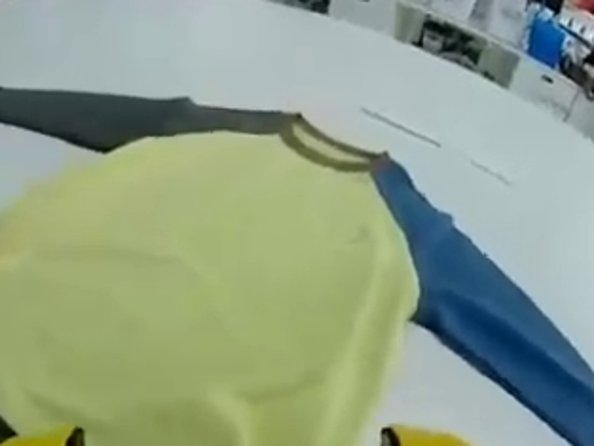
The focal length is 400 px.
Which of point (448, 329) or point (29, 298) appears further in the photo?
point (448, 329)

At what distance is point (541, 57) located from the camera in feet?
6.35

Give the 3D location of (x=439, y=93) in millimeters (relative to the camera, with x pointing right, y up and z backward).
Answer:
(294, 262, -754)

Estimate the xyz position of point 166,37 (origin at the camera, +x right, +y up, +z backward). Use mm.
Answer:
(-246, 377, -711)

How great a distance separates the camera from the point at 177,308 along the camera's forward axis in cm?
26.4

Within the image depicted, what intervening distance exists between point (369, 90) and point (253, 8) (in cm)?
55.7

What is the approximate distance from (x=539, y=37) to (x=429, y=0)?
703 mm

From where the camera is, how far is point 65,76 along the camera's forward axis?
52.1cm

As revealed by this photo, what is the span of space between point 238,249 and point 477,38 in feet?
15.88

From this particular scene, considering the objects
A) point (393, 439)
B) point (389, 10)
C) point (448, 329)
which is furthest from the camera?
point (389, 10)

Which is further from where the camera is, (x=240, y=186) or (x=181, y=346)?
(x=240, y=186)

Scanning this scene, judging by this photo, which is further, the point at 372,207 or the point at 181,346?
the point at 372,207

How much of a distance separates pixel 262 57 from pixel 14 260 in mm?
568

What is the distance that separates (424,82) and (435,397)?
69.2cm

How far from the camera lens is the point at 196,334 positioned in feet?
0.82

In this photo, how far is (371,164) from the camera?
18.10 inches

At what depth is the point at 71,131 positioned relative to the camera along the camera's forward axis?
15.99 inches

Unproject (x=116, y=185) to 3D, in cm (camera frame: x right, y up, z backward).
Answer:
(-16.1, 3.7, -33.6)

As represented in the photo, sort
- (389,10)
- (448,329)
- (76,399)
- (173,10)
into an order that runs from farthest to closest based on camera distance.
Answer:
(389,10) > (173,10) > (448,329) > (76,399)

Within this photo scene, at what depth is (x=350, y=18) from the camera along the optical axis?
222.6 cm

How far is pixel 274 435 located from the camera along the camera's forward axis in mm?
207

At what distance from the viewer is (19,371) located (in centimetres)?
19.8

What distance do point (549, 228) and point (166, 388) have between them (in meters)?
0.51
